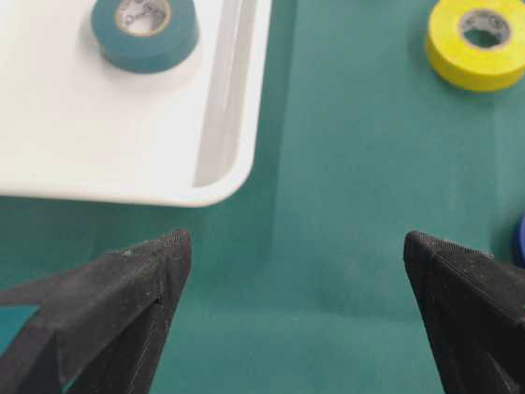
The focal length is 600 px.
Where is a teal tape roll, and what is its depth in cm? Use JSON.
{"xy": [146, 36], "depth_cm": 39.4}
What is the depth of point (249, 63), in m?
0.361
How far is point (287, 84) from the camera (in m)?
0.402
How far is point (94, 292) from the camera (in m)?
0.108
